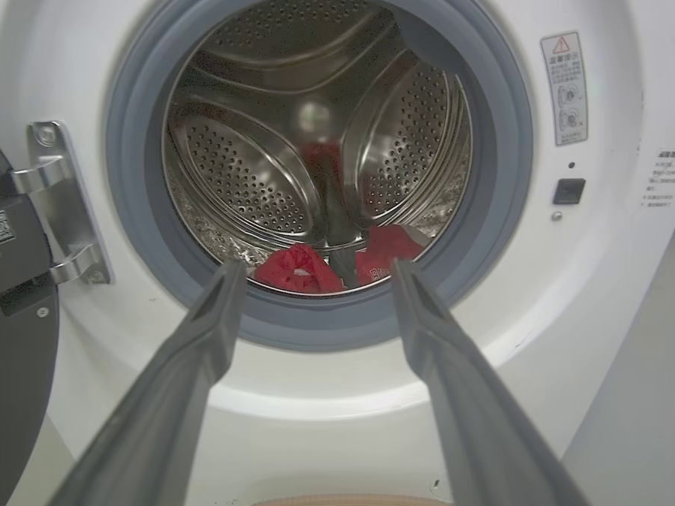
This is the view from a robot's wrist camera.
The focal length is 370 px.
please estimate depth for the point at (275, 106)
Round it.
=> 25 inches
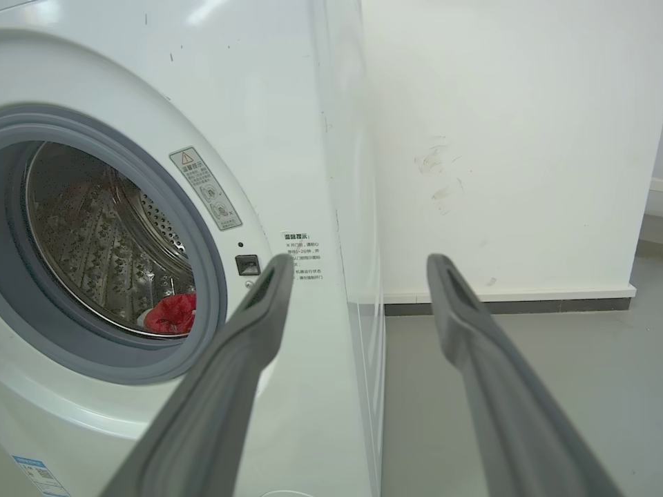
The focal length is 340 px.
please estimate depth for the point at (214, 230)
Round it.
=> 14 inches
